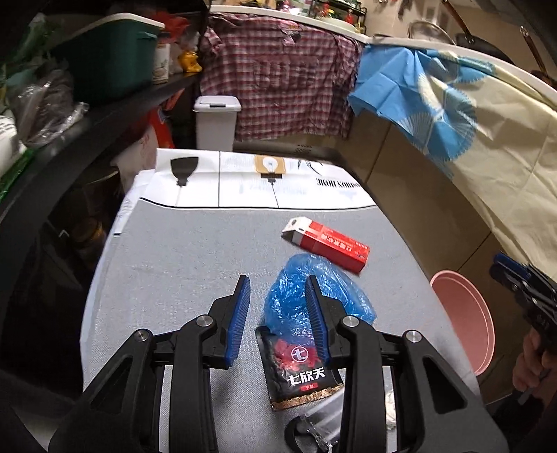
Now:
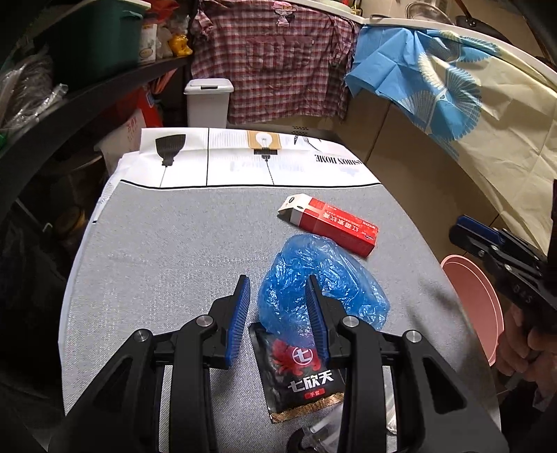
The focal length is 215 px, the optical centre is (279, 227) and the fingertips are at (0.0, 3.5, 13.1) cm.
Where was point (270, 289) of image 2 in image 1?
[274, 298]
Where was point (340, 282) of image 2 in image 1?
[333, 294]
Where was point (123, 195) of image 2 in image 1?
[143, 212]
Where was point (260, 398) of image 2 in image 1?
[263, 389]
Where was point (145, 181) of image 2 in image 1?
[162, 200]
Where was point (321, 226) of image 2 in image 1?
[318, 246]
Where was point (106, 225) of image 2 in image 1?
[129, 239]
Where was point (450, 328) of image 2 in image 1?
[434, 337]
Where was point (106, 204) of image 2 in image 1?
[127, 219]
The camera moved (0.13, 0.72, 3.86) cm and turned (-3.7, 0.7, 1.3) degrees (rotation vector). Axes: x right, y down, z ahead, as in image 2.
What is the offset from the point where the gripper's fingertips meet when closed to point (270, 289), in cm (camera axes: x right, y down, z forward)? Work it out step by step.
Match in image 1: (274, 298)
Lens distortion: small
Without the rotation = (274, 298) rotated by (3.7, -0.7, -1.3) degrees = (273, 283)
Shift in y = 283 − 289 = -6 px, too small to triangulate
Depth ≈ 14.3 cm
Right of the camera ≈ -0.6 cm
Down from the camera ≈ 4.3 cm
From the fingertips = (right, down, depth) − fingertips = (-0.6, 4.3, 14.3) − (0.0, 3.5, 13.1) = (-0.6, 0.8, 1.2) cm
Between the fingers? maybe
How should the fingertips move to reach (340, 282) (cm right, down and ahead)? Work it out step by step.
Match in image 1: (333, 294)
Lens distortion: small
Without the rotation = (333, 294) rotated by (3.7, -0.7, -1.3) degrees = (331, 278)
Shift in x = 331 − 340 = -9 px, too small to triangulate
Depth ≈ 14.9 cm
Right of the camera ≈ 4.5 cm
Down from the camera ≈ 4.0 cm
From the fingertips = (right, down, depth) − fingertips = (4.5, 4.0, 14.9) − (0.0, 3.5, 13.1) = (4.5, 0.5, 1.8) cm
Between the fingers? no
